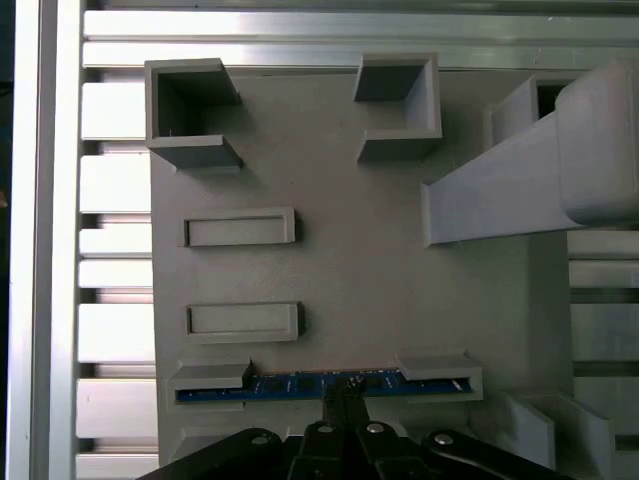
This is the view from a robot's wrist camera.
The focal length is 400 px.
will need to grip the grey fixture block at 234,322, how wide is it
Use m. Digits only.

0.02

What's the span of the grey fixture block at 234,322 along its longest direction, in m? Digits only.

0.05

